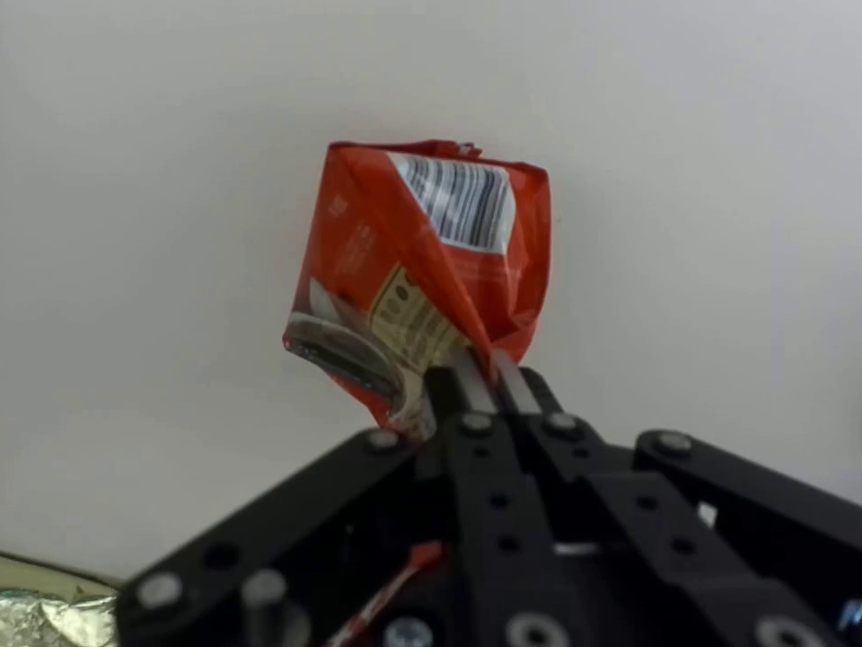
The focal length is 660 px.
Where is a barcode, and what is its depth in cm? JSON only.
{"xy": [463, 194], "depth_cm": 16.5}
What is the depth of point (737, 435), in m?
0.294
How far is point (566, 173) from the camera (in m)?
0.236
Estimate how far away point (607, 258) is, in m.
0.252
